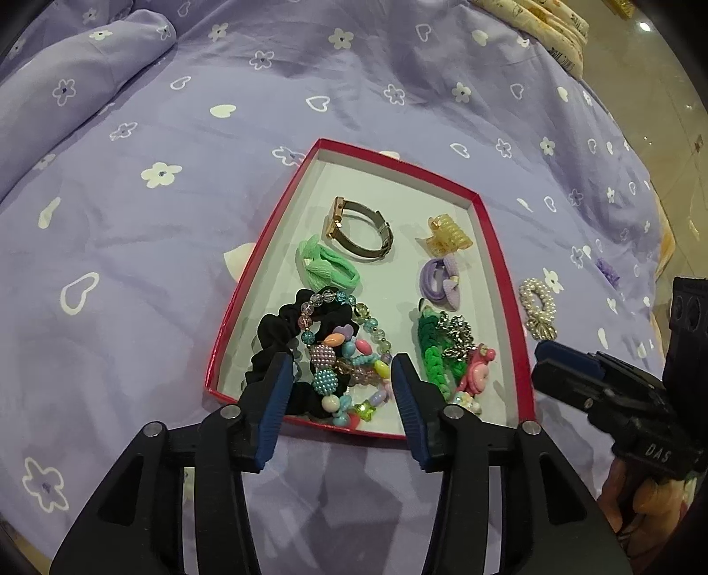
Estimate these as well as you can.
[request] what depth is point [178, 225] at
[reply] Close to 0.191 m.
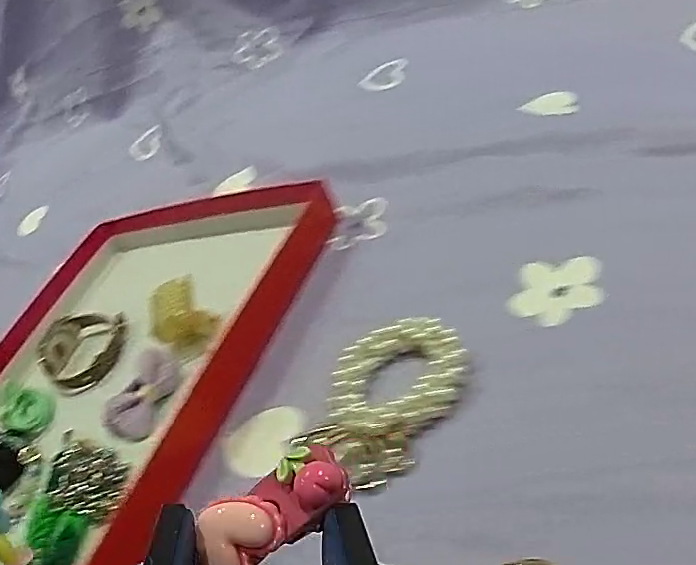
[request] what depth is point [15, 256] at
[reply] Close to 0.525 m.
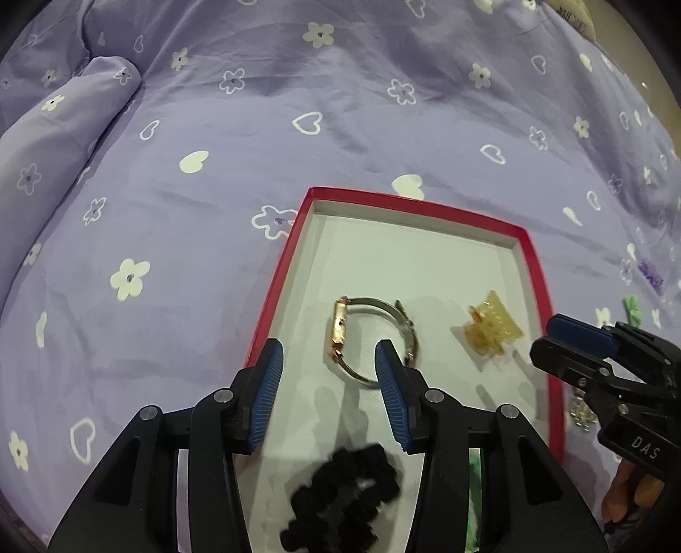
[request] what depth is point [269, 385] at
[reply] Close to 0.095 m.
